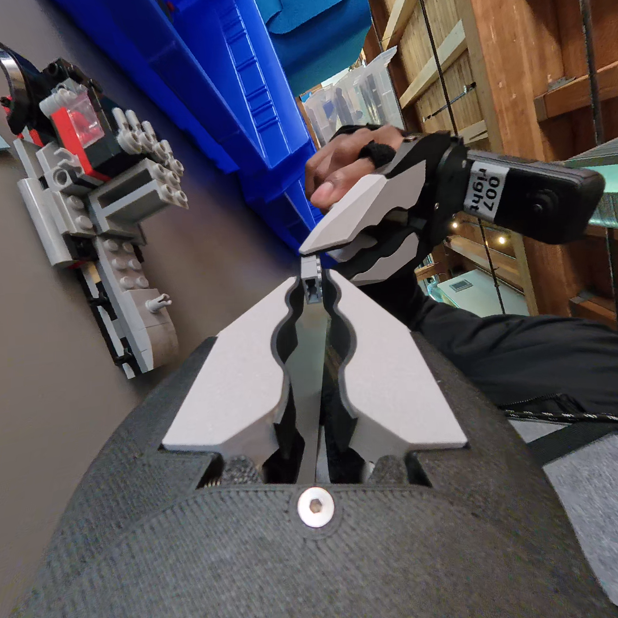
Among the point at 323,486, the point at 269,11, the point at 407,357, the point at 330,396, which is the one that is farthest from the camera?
the point at 269,11

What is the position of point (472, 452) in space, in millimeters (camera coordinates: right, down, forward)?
(35, 30, 62)

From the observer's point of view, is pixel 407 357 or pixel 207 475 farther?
pixel 407 357

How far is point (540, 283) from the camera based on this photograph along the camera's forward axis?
149.32 inches

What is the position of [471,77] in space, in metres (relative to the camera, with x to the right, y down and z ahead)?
(2.423, -3.431, 4.317)

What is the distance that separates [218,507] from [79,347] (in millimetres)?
93

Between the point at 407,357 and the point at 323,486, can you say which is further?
the point at 407,357

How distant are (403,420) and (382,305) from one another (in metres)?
0.324

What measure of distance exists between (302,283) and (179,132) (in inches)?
8.89

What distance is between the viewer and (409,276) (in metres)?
0.359

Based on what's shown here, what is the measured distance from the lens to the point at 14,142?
0.361ft

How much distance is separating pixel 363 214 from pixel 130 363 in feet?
0.432

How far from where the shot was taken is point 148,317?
12.0 cm

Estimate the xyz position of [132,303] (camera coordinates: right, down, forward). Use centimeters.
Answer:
(-6.8, -0.2, 11.6)

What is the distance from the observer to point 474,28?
2.926 m

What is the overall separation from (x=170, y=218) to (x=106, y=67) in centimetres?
10.7

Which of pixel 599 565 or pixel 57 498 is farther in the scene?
pixel 599 565

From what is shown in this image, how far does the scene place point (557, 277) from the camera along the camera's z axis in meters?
3.722

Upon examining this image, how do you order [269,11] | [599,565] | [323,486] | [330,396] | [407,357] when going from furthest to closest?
[269,11] > [330,396] > [599,565] > [407,357] > [323,486]

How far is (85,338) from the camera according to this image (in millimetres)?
114

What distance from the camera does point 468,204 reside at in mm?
234

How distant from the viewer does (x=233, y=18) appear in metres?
0.368

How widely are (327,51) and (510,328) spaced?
51.9 cm
